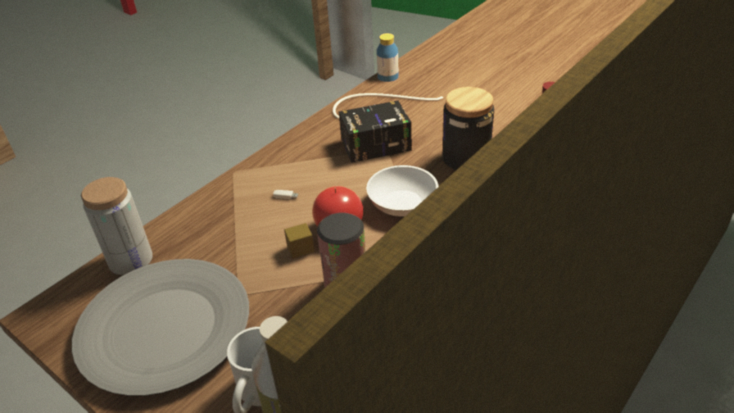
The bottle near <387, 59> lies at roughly 142.8 cm from the camera.
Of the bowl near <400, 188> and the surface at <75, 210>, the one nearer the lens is the bowl near <400, 188>.
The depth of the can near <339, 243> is 89.3 cm.
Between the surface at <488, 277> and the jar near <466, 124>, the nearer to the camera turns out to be the surface at <488, 277>.
